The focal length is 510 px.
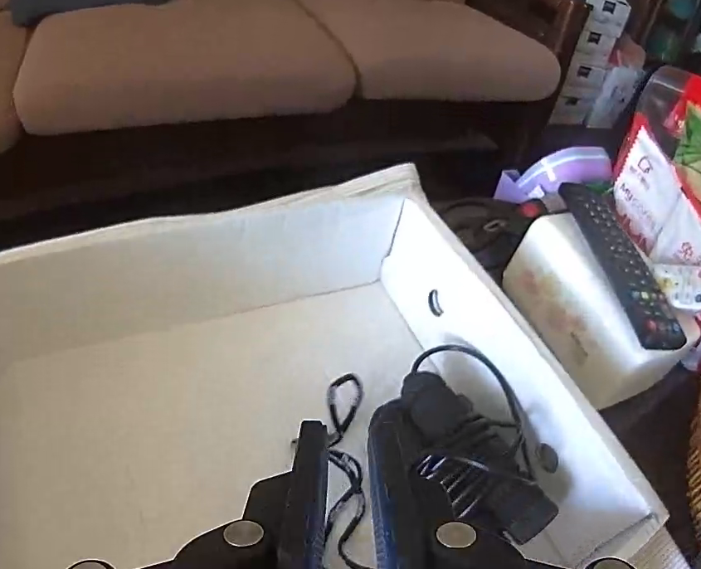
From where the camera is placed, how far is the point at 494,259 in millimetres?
502

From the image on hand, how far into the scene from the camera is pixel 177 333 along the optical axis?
386mm

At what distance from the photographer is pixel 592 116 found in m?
1.919

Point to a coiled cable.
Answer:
(473, 454)

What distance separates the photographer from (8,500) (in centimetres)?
25.9

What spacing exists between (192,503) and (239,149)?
79.2 centimetres

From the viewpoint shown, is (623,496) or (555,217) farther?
(555,217)

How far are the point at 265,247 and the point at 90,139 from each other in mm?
612

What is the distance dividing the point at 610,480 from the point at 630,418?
191 millimetres

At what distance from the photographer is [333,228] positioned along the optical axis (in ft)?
1.303

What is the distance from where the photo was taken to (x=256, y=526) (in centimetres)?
7.8

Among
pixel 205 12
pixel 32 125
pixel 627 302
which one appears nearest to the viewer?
pixel 627 302

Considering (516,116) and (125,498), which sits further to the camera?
(516,116)

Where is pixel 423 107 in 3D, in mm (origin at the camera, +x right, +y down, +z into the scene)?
(168, -407, 1119)

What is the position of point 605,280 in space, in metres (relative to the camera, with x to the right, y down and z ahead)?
(0.212, -0.004, 0.388)

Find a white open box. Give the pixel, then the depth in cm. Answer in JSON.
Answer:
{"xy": [158, 279], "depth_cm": 34.9}

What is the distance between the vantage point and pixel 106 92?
0.740 metres

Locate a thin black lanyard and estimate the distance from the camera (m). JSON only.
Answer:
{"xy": [345, 411], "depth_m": 0.368}

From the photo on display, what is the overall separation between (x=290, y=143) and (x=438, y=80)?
354 mm

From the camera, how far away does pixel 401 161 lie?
3.991ft
